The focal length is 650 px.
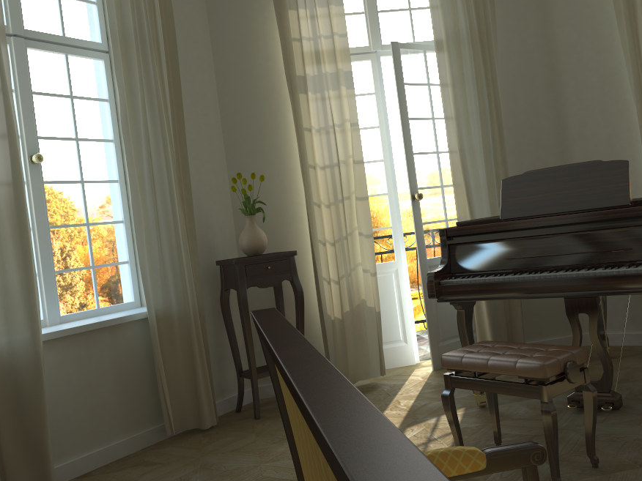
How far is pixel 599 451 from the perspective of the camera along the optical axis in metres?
3.20

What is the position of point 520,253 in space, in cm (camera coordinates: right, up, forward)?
(116, -8, 380)

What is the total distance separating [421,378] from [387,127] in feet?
6.98

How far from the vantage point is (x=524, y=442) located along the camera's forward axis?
1.49m

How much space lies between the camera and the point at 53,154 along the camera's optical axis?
4.20 m

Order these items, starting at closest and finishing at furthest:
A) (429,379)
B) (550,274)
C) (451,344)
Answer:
(550,274), (429,379), (451,344)

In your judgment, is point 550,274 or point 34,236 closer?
point 550,274

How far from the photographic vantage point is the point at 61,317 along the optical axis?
413 centimetres

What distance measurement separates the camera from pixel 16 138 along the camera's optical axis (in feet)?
11.2

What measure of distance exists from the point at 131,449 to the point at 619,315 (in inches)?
154

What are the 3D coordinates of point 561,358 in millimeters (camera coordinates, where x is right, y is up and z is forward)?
(1050, -516, 2871)

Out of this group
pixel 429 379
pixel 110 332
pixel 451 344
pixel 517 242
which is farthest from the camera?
pixel 451 344

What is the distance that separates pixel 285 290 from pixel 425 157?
5.29 ft

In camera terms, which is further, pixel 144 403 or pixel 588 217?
pixel 144 403

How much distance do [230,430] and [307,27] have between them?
9.87ft

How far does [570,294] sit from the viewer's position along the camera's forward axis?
3449 millimetres

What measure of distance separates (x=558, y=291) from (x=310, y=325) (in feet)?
7.12

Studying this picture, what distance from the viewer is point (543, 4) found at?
547 cm

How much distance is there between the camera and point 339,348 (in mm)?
4978

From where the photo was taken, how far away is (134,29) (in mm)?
4229

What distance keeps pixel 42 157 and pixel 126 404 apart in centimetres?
164

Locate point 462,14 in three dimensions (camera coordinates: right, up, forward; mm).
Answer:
(1139, 1819, 5208)

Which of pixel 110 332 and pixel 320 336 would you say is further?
pixel 320 336
